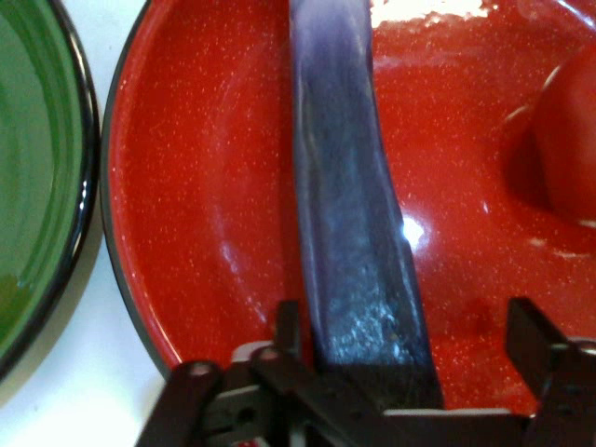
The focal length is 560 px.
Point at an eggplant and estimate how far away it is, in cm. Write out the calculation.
Pixel: (365, 306)
Opposite edges: (299, 216), (396, 198)
Size in pixels = sqrt((396 - 299)**2 + (216 - 198)**2) = 99 px
True size ~ 3.5 cm
Depth = focal length * true size / size in pixels = 560 * 3.5 / 99 = 19.8 cm
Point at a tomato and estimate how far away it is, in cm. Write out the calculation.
Pixel: (565, 109)
Opposite edges: (564, 63), (564, 216)
Size in pixels = 216 - 63 = 153 px
True size ~ 5.3 cm
Depth = focal length * true size / size in pixels = 560 * 5.3 / 153 = 19.4 cm
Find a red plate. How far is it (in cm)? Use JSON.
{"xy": [201, 228], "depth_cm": 21.6}
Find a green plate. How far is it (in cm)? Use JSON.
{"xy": [48, 109], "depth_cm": 21.4}
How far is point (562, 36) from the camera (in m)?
0.23
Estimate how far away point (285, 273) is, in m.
0.22
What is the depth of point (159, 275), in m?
0.20
